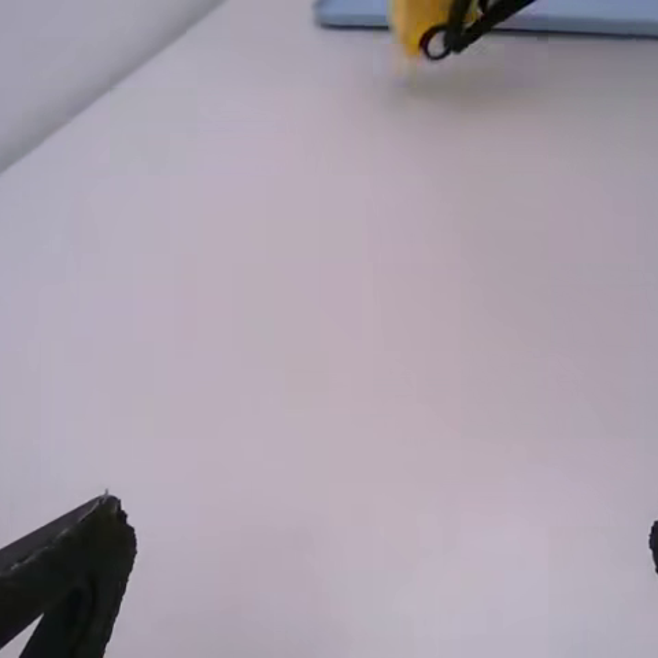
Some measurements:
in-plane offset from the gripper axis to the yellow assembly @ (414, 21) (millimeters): right 21, up 107
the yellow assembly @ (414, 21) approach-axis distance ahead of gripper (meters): 0.380
